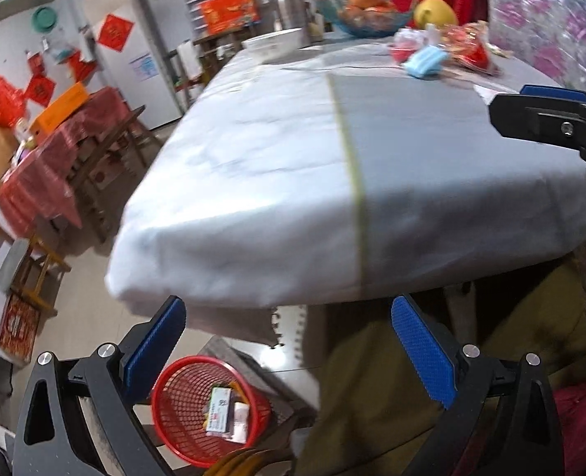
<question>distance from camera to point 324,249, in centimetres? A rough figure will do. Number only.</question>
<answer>16</answer>
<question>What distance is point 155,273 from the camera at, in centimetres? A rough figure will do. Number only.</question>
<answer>17</answer>
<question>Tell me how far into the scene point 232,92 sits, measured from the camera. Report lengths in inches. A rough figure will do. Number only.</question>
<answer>13</answer>
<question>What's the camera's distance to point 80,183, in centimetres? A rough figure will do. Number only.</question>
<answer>98</answer>
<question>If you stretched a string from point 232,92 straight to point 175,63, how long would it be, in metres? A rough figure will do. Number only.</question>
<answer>2.44</answer>
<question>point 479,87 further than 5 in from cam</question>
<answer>yes</answer>
